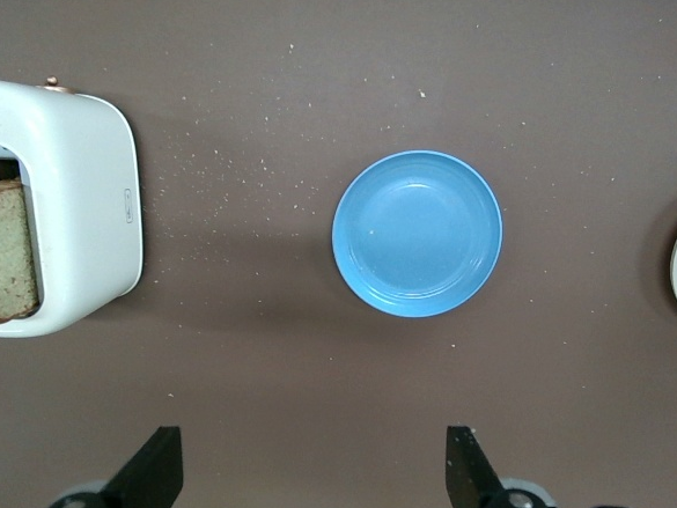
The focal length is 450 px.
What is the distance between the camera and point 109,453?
2.014ft

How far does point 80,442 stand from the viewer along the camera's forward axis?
0.611 m

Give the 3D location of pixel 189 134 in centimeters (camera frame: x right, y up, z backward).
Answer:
(-17.2, 13.7, -52.1)

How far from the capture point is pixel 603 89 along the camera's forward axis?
1.666 feet

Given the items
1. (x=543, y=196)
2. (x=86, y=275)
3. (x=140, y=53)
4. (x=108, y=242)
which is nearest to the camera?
(x=86, y=275)

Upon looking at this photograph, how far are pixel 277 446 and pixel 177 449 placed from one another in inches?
20.00

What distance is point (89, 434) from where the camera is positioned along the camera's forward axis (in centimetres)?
60.8

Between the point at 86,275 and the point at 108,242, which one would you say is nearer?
the point at 86,275

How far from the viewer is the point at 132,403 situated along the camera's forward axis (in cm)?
59.7

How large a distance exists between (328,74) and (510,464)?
569 mm

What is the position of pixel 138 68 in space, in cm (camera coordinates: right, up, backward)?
(-22.3, 20.7, -50.5)

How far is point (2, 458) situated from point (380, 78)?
2.336ft

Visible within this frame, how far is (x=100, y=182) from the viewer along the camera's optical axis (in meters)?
0.438

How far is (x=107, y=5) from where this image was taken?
49.2 cm

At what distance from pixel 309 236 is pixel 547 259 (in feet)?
0.973

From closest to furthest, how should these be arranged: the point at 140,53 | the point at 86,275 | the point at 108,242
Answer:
the point at 86,275 < the point at 108,242 < the point at 140,53

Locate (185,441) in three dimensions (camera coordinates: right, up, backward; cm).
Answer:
(-21.0, -25.8, -60.9)

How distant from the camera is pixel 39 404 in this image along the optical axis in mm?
598

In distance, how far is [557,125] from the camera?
0.517m

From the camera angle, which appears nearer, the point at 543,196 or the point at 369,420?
the point at 543,196

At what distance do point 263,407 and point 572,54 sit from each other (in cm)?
57.1

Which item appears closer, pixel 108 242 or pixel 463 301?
pixel 108 242

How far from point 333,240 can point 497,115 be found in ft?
0.774
